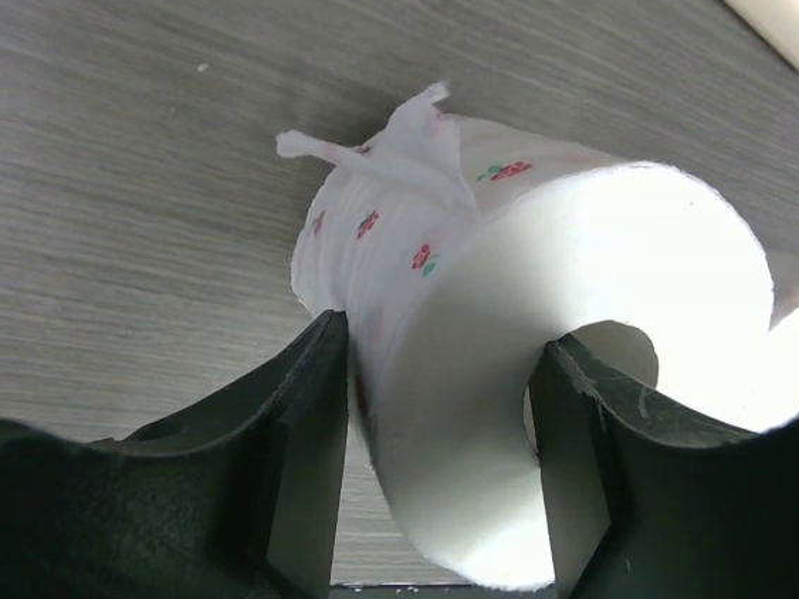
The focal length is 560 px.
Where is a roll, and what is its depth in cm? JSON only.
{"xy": [467, 240], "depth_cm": 10.4}
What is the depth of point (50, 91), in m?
0.187
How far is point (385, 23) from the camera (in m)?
0.223
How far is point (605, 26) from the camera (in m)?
0.261
